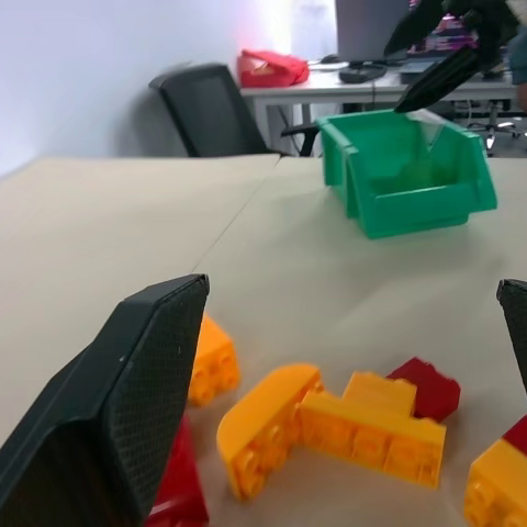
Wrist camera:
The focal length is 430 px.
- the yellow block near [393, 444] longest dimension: 6.7 centimetres
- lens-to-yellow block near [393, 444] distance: 19.5 centimetres
